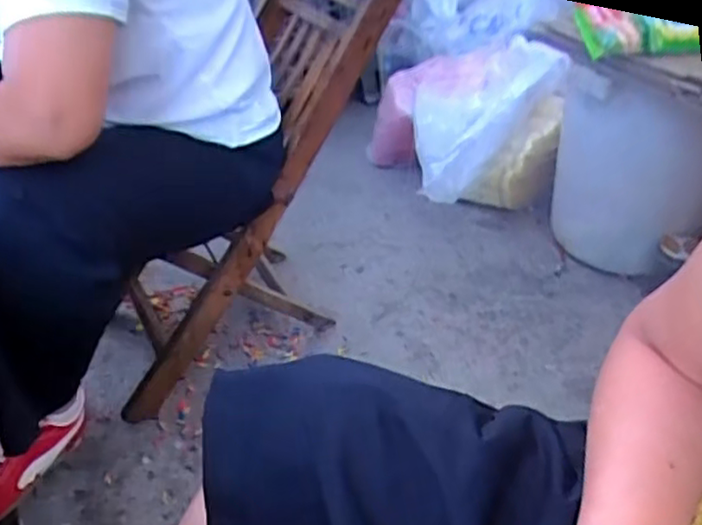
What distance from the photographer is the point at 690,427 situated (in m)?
0.366

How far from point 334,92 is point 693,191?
761 mm

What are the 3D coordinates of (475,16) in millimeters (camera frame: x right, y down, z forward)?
(332, -659, 1819)

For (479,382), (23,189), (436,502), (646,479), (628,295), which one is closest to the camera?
(646,479)

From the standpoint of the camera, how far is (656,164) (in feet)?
4.362

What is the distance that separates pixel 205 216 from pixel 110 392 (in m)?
0.433

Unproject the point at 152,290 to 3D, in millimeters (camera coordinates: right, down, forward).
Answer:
(-411, 58, 1406)

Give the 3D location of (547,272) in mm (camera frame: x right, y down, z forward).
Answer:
(415, 21, 1434)

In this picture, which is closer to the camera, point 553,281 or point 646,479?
point 646,479

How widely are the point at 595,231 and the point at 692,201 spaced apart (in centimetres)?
19.1

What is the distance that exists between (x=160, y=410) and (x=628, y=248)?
973mm

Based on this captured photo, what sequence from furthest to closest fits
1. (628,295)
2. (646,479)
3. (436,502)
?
(628,295)
(436,502)
(646,479)

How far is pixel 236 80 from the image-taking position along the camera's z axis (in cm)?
90.1

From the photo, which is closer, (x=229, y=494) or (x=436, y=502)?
(x=436, y=502)

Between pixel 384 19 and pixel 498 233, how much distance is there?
66.2 cm

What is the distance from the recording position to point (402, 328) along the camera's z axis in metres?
1.314

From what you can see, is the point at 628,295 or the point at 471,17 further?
the point at 471,17

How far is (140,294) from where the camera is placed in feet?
4.505

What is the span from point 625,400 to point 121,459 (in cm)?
91.7

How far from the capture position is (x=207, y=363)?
4.064ft

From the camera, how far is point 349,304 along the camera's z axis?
1.344m

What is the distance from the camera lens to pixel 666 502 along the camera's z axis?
337mm

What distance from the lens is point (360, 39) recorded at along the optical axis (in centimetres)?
100.7
